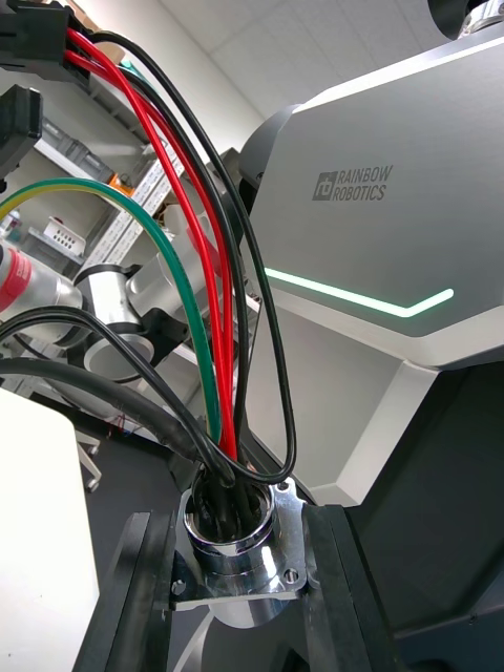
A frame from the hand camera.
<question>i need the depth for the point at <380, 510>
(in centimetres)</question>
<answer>19.5 cm</answer>
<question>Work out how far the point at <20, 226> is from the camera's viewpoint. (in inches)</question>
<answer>102.8 in</answer>
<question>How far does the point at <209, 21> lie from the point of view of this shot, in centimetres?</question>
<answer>244.1 cm</answer>
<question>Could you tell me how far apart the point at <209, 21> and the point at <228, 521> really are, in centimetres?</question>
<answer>303.9 cm</answer>
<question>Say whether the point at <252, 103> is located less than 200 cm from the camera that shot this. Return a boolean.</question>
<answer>false</answer>
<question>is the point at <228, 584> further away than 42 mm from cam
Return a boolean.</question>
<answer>true</answer>
